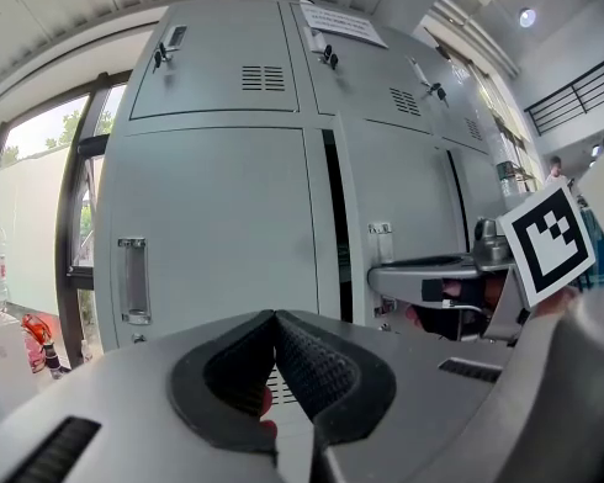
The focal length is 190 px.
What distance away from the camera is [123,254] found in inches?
6.47

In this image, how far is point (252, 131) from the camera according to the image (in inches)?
8.45

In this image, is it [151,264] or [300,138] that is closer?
[151,264]

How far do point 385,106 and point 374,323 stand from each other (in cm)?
35.4

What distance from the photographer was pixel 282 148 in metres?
0.225

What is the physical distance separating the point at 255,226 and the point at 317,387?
173 millimetres

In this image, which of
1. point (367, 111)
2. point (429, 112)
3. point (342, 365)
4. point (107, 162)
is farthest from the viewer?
point (429, 112)

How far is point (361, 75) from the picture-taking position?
278 millimetres

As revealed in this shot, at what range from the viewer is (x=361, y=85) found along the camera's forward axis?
275mm

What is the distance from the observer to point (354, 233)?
8.94 inches

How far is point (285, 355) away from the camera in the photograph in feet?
0.306

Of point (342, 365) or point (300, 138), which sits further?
point (300, 138)

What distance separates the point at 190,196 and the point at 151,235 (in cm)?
6.8

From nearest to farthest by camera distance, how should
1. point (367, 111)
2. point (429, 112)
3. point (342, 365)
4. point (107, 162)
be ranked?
point (342, 365) → point (107, 162) → point (367, 111) → point (429, 112)

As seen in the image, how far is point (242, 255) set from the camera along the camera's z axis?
20.6 cm

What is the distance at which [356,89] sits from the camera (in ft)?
0.887

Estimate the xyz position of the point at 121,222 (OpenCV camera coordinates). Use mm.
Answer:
(-220, -18, 164)

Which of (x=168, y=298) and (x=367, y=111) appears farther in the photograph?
(x=367, y=111)

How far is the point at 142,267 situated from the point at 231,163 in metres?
0.169

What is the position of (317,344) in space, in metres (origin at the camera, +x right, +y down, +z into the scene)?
(0.007, 0.042, 0.073)

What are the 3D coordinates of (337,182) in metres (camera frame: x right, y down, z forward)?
(0.049, -0.078, 0.245)

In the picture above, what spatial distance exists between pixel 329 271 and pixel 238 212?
0.133 meters

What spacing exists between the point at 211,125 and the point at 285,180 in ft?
0.421
